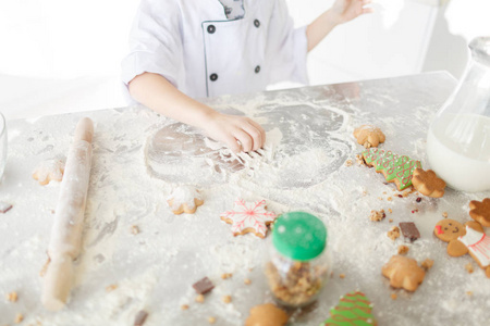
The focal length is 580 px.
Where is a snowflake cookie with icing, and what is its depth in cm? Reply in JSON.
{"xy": [249, 217], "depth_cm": 87.9}
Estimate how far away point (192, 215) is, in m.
0.899
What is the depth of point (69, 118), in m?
1.125
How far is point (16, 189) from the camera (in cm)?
94.2
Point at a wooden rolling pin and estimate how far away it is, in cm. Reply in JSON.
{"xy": [68, 220], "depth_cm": 85.1}
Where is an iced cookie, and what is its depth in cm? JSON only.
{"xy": [392, 166], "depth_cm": 97.1}
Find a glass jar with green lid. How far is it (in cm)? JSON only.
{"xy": [297, 259], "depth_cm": 72.2}
